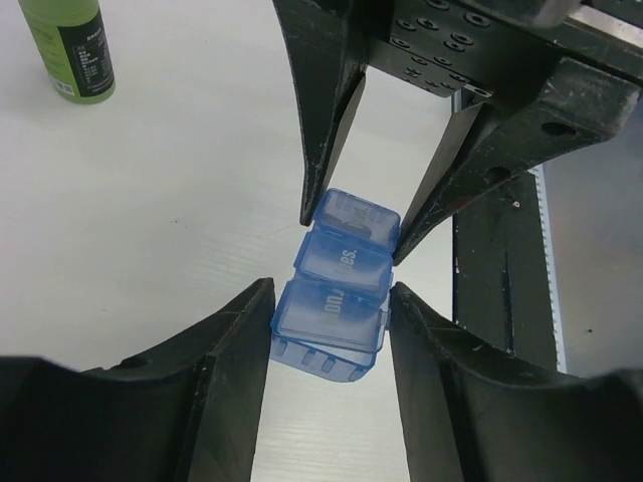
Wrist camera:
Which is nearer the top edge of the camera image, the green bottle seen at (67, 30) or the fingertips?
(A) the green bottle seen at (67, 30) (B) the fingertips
A

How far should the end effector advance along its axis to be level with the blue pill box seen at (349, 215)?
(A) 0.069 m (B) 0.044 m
B

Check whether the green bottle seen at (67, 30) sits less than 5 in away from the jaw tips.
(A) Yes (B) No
B

